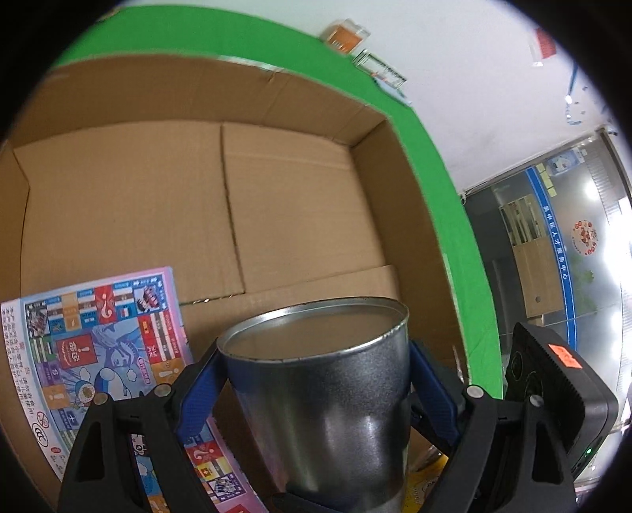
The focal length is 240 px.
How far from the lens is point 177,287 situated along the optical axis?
0.133 m

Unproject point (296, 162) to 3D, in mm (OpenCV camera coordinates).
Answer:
(-18, -104, 215)

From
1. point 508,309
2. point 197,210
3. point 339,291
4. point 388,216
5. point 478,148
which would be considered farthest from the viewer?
point 508,309

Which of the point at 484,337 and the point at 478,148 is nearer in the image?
the point at 484,337

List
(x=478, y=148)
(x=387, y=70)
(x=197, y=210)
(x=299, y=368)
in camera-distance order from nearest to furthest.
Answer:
1. (x=299, y=368)
2. (x=197, y=210)
3. (x=387, y=70)
4. (x=478, y=148)

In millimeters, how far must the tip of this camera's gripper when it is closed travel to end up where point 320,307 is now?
16

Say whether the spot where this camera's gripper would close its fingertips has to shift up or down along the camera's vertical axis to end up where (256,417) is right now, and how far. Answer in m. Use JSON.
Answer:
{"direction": "down", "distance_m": 0.021}

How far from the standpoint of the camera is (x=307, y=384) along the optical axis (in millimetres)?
70

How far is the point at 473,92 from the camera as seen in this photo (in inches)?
26.95

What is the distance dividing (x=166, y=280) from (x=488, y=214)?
248.0cm

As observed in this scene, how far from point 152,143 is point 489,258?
8.194ft

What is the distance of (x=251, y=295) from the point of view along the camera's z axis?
162 mm

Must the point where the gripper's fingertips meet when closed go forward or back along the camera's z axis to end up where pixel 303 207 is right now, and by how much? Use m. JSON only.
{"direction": "forward", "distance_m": 0.076}

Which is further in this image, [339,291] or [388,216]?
[388,216]

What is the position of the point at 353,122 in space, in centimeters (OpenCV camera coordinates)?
(4.2, -16.7, 23.2)

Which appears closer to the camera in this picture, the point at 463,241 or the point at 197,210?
the point at 197,210

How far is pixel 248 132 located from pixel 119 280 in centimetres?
16.4

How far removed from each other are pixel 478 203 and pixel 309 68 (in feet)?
7.376

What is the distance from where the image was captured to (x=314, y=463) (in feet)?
0.237

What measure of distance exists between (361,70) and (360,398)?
68.7 centimetres

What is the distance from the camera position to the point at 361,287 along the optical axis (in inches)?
8.82

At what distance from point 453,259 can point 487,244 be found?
206.7 cm

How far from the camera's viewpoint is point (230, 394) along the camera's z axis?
133mm

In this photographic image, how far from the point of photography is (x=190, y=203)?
15.0 cm

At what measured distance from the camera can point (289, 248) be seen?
18.9 cm

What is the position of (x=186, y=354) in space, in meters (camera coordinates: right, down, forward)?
(-0.075, 0.048, 0.123)

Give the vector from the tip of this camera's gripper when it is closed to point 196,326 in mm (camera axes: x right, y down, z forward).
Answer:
(-72, -2, 2)
